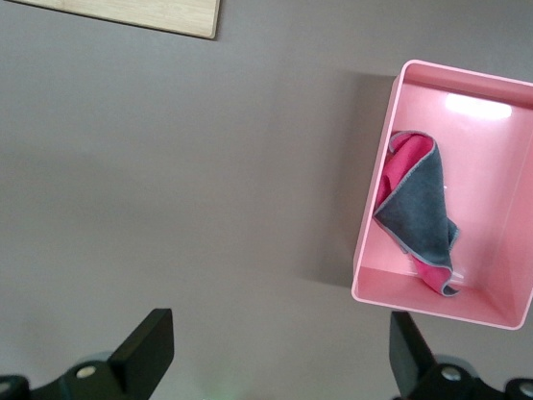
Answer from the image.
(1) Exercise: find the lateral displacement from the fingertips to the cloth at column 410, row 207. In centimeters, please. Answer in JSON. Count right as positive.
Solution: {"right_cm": 16.5}
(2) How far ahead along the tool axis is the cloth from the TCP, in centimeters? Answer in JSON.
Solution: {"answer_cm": 39.0}
